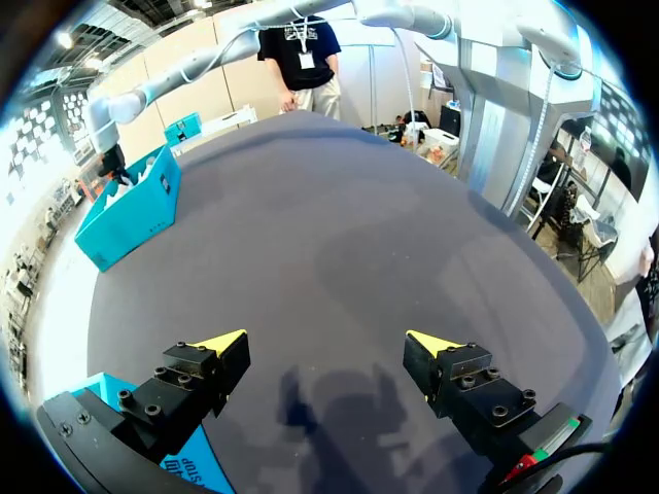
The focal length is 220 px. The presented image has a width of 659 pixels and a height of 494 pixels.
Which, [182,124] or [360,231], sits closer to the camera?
[360,231]

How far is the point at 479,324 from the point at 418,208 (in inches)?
9.32

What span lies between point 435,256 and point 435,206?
0.128 m

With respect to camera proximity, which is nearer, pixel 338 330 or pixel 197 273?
pixel 338 330

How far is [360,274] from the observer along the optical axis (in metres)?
0.300

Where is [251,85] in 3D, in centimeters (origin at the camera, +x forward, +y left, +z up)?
(162.1, 76.4, 167.2)

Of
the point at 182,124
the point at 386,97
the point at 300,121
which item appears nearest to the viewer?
the point at 300,121

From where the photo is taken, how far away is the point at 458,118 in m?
1.770

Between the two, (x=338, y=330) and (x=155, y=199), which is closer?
(x=338, y=330)

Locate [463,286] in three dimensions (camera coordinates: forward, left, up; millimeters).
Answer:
(267, -196, -50)

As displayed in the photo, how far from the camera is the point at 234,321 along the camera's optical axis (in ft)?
0.877

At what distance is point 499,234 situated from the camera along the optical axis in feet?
1.053

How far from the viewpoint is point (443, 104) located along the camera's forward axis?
2.039m

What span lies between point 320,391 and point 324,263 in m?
0.178

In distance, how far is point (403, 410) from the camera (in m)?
0.179

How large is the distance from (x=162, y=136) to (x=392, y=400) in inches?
105.97

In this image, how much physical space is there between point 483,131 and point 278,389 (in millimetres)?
833

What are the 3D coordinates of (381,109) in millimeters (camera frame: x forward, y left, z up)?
(2276, -681, 1806)

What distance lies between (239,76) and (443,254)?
234.9 cm

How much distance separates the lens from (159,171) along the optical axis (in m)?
0.412

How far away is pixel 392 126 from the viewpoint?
2.452 metres

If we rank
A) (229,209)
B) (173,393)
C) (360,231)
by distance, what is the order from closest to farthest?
1. (173,393)
2. (360,231)
3. (229,209)

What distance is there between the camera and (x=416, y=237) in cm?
33.4
